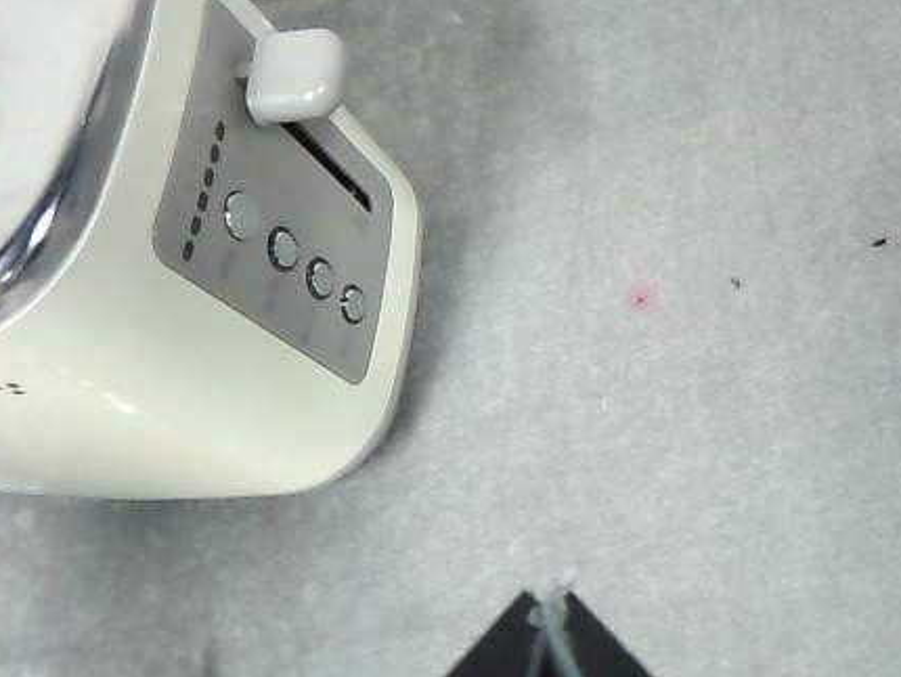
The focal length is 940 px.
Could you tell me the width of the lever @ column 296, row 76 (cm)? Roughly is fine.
Approximately 3cm.
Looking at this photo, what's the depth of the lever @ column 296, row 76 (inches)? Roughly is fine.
Approximately 10in.
